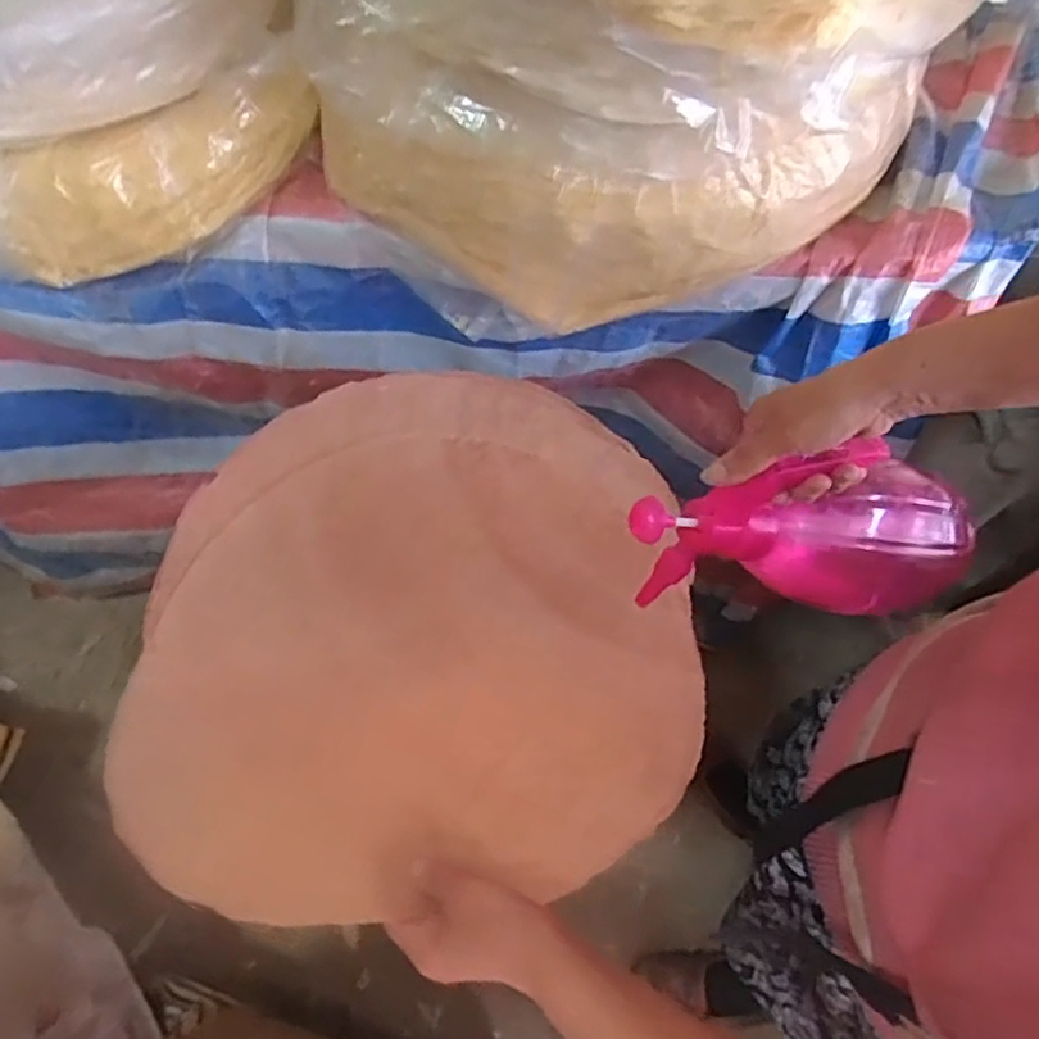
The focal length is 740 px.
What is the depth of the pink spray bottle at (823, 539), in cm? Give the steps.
Edges: (630, 530), (975, 530)
Real size: about 25.7 cm
Size in the image = 975 - 630 = 345 px
Distance = focal length * real size / size in the image = 740 * 25.7 / 345 = 55.1 cm
